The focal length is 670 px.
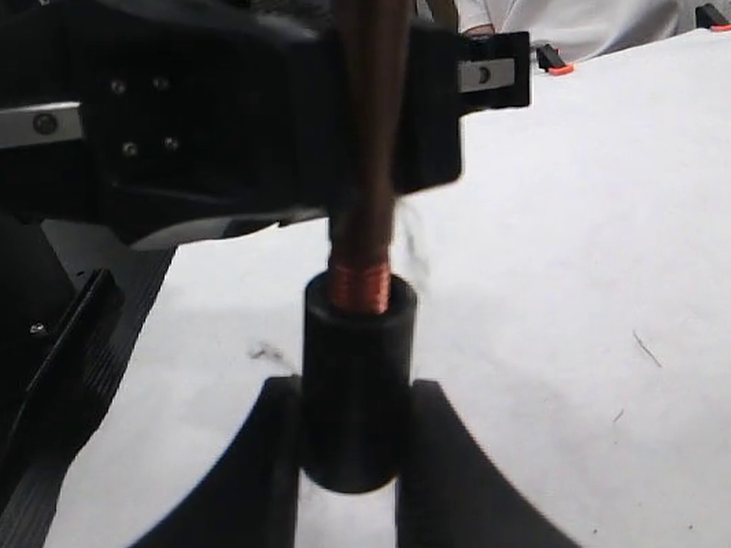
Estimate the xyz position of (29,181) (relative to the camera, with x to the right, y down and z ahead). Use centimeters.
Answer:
(-6.6, -1.8, 13.1)

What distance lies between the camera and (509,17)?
78.6 cm

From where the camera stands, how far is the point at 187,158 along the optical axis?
0.119 m

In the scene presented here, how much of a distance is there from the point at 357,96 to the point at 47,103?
0.079 meters

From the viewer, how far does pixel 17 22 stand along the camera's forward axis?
12.4 cm

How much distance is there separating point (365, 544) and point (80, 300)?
273mm

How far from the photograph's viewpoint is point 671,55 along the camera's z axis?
549 mm

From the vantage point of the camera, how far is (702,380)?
25.7 cm

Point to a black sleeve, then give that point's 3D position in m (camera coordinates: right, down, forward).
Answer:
(360, 384), at (-0.001, 0.017, 0.102)

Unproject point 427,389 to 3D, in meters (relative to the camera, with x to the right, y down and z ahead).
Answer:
(0.010, 0.019, 0.113)

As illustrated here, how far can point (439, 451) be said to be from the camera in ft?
0.304

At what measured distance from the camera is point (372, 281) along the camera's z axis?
0.312 ft

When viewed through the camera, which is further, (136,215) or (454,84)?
(136,215)

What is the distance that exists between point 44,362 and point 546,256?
279mm

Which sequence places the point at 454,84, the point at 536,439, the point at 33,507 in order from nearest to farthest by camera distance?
the point at 454,84
the point at 536,439
the point at 33,507

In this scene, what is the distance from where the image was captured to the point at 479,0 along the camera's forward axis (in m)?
0.834

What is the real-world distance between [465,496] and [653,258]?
0.919ft

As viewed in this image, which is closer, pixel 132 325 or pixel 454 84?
pixel 454 84
